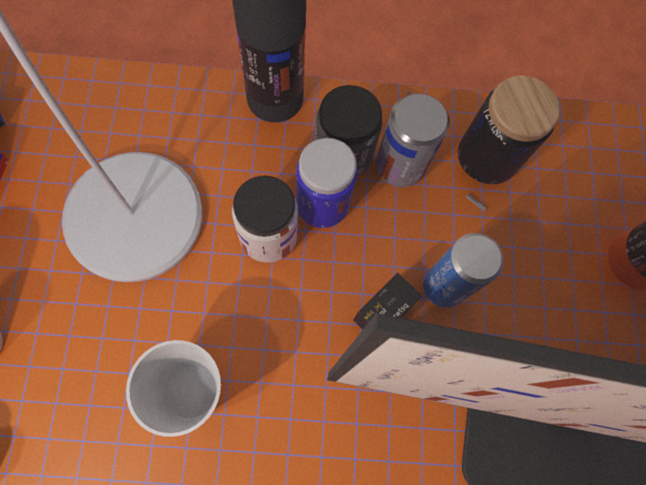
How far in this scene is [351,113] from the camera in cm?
62.4

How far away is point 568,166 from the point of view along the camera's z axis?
2.420ft

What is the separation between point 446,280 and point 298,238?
0.20 meters

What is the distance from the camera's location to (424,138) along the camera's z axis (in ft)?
1.97

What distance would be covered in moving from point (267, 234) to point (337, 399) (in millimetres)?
209

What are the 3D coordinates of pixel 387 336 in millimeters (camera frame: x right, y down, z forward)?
(28, 42, 247)

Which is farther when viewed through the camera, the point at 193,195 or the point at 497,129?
the point at 193,195

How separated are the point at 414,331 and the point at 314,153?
37.7 centimetres

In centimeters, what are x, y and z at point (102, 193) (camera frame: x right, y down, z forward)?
(-26.7, -5.9, 67.3)

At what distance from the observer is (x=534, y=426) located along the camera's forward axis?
626mm

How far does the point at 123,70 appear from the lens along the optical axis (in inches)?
29.36

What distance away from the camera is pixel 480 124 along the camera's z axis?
2.097ft

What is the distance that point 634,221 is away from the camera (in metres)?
0.72

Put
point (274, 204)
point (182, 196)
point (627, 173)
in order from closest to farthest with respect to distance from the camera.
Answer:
point (274, 204) < point (182, 196) < point (627, 173)

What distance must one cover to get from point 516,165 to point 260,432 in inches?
16.96

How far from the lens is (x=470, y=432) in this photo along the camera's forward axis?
62.1 cm

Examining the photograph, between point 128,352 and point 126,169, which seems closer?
point 128,352
